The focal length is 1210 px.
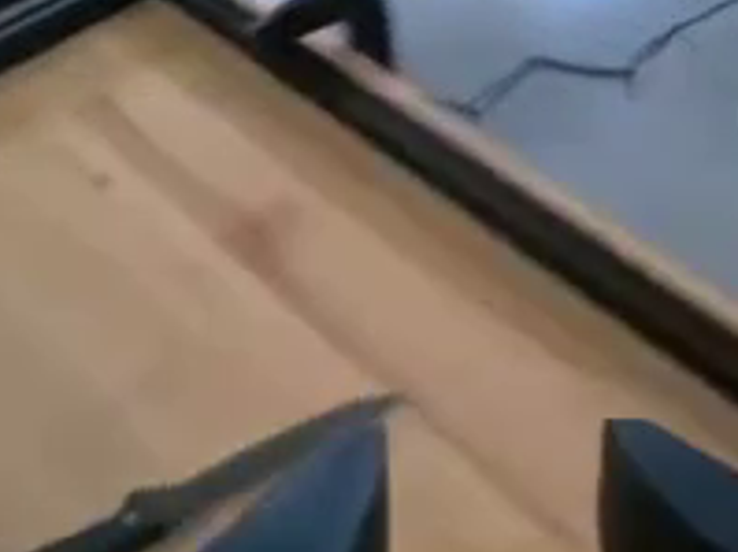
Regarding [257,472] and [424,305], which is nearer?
[257,472]

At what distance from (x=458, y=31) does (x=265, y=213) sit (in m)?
1.631

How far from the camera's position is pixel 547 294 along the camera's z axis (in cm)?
53.6

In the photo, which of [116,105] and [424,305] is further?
[116,105]

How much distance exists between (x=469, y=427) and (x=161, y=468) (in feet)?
0.413

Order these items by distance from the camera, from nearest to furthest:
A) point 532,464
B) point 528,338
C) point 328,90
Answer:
1. point 532,464
2. point 528,338
3. point 328,90

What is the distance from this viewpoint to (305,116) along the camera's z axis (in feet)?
2.075

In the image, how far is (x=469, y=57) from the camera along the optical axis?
6.885ft

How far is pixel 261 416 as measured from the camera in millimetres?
504

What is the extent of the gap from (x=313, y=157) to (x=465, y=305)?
0.125m

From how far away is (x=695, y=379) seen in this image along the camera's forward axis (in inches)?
19.69

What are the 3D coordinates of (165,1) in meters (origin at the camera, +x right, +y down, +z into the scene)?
(-0.121, -0.163, 0.714)

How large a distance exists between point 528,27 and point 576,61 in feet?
0.422

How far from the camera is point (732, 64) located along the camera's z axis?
203.7 centimetres

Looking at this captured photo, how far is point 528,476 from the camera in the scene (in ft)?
1.558

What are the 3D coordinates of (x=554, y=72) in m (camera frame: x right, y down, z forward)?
(0.319, -0.351, 2.052)

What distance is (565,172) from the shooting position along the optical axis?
187.9cm
